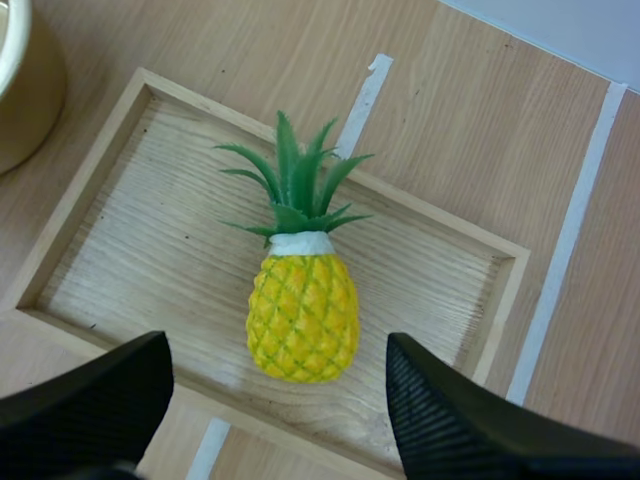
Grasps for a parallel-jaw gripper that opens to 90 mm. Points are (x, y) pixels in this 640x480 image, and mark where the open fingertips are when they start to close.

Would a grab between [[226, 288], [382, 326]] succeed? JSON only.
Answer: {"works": true}

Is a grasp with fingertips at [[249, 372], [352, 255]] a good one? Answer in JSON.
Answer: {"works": true}

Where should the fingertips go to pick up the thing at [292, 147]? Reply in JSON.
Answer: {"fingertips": [[216, 285], [374, 259]]}

